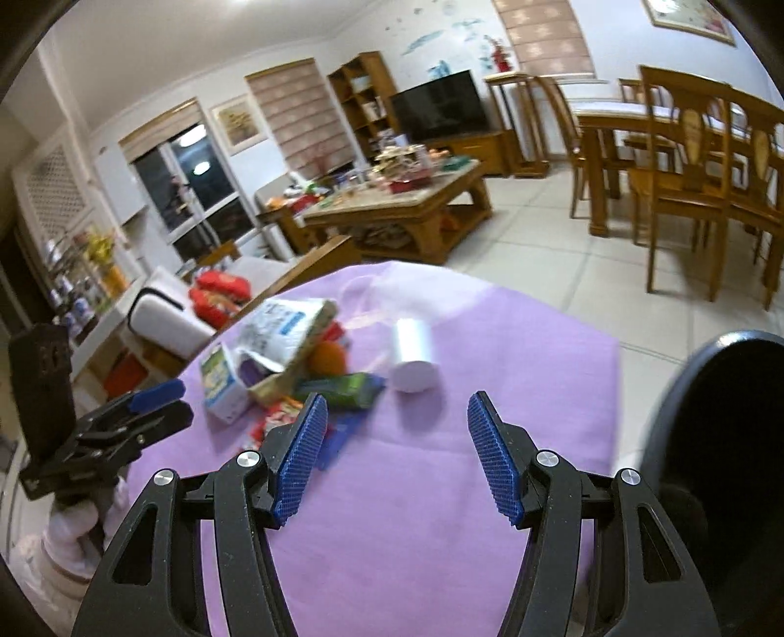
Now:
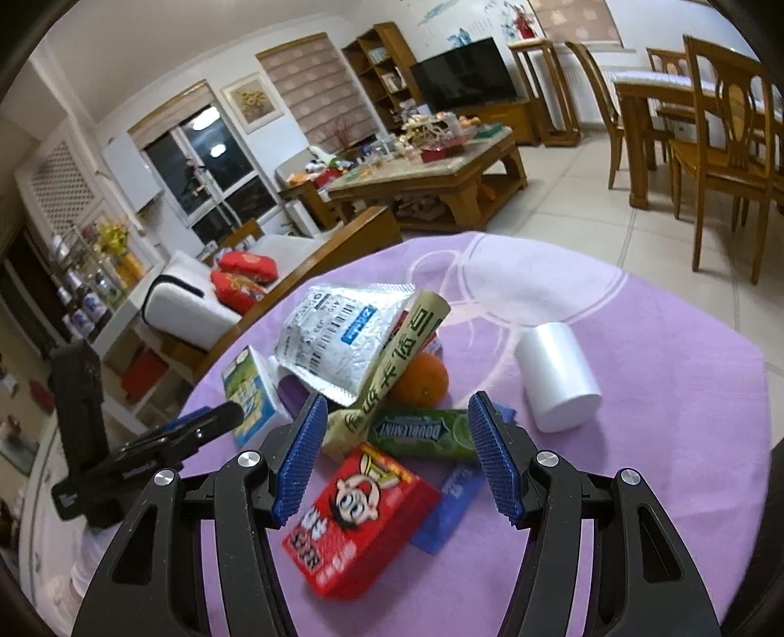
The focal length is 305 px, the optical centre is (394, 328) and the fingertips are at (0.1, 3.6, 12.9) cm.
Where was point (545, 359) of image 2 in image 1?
[397, 337]
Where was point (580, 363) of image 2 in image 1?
[421, 341]
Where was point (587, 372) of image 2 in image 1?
[426, 347]
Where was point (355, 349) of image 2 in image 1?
[287, 338]
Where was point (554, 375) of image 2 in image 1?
[399, 347]
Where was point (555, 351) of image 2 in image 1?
[404, 333]
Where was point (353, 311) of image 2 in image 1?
[289, 315]
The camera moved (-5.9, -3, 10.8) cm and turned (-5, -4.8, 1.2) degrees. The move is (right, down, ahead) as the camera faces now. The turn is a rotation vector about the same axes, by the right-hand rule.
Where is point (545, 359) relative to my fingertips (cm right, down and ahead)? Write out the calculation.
In image 1: (397, 337)
Lens distortion: too large to triangulate
Depth ~ 15.5 cm
Right of the camera ~ 8.5 cm
Down from the camera ~ 1.7 cm
From the fingertips = (right, down, depth) - fingertips = (8.5, 1.7, 15.5) - (0.1, 3.6, 12.9) = (8.4, -1.9, 2.6) cm
Is that point where the fingertips would close? no
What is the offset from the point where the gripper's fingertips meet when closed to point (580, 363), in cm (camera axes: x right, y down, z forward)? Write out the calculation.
In image 1: (421, 341)
Lens distortion: too large to triangulate
Depth ~ 14.7 cm
Right of the camera ~ 10.4 cm
Down from the camera ~ 2.0 cm
From the fingertips = (right, down, depth) - fingertips = (10.4, 2.0, 14.7) - (0.1, 3.6, 12.9) = (10.3, -1.6, 1.8) cm
Is that point where the fingertips would close? no
